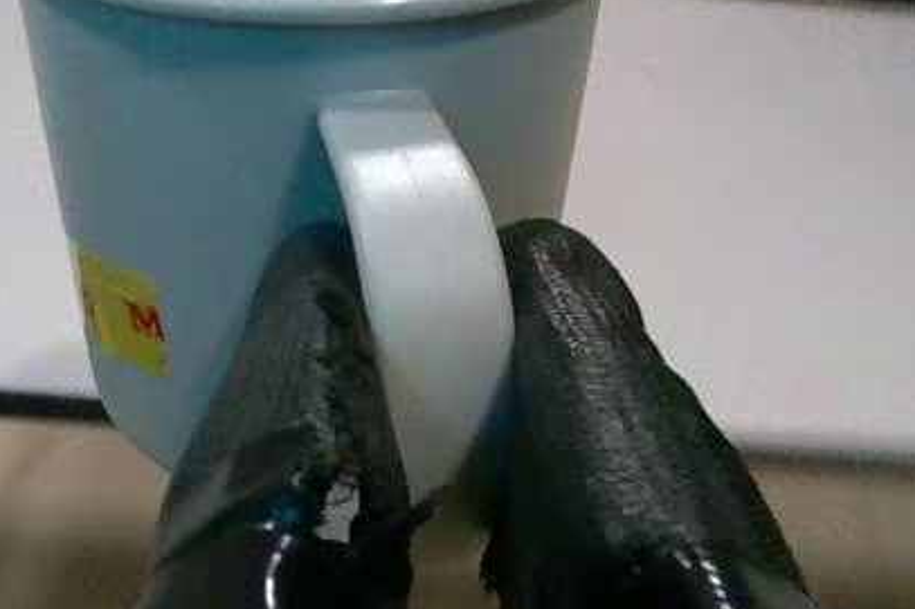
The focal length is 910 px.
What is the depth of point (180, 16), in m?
0.091
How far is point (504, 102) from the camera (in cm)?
10.4
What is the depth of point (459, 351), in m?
0.069
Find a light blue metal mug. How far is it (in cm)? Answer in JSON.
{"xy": [291, 34], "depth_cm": 9.0}
